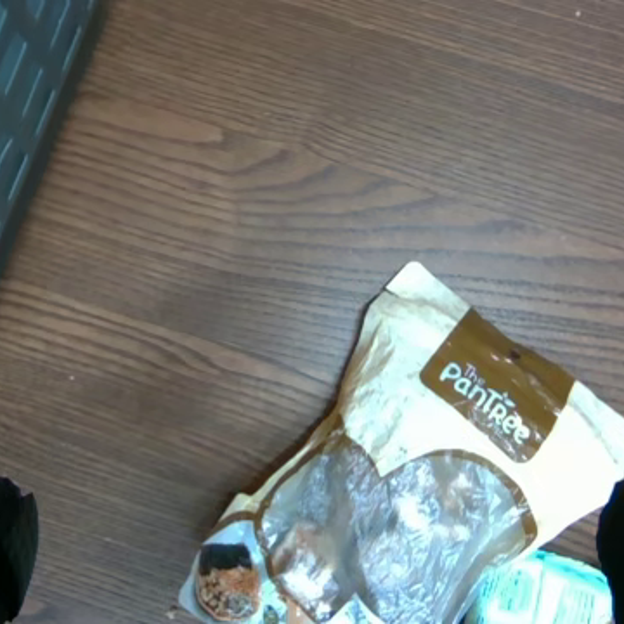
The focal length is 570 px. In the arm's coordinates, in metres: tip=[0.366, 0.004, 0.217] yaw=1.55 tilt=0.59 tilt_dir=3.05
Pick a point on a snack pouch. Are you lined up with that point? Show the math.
Snack pouch: at (435, 468)
Going straight down, the gripper lands at: (277, 424)
Offset right in the picture ≈ 0.080 m
Offset up in the picture ≈ -0.018 m
Picture right, in the arm's axes = (cos(yaw), sin(yaw)) = (cos(1.55), sin(1.55)) = (0.021, 1.000)
Picture up, in the arm's axes = (-sin(yaw), cos(yaw)) = (-1.000, 0.021)
Move = offset right × picture right + offset up × picture up = 0.080 × (0.021, 1.000) + (-0.018) × (-1.000, 0.021) = (0.020, 0.080) m
Target = tip + move = (0.366, 0.004) + (0.020, 0.080) = (0.386, 0.084) m
Length of the move = √(0.020² + 0.080²) = 0.082 m
Lined up (within 0.02 m)? 0.082 ≥ 0.02, so no
